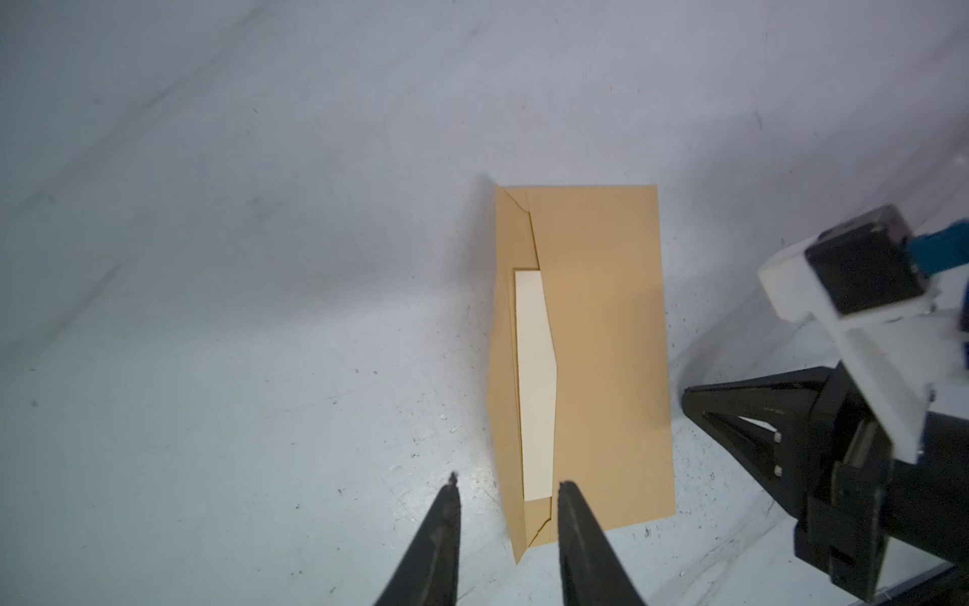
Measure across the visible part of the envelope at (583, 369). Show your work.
Real span ≈ 12.2 cm
Edges: (488, 375), (667, 365)
Apparent span = √((667 - 488)² + (375 - 365)²) = 179 px
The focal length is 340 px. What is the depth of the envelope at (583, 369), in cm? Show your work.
Depth = focal length · real span / apparent span = 340 · 12.2 / 179 = 23.2 cm
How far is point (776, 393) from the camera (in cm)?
17.7
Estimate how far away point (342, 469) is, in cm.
19.6
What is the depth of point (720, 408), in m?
0.201
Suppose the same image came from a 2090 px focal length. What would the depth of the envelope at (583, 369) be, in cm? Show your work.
Depth = focal length · real span / apparent span = 2090 · 12.2 / 179 = 142.4 cm
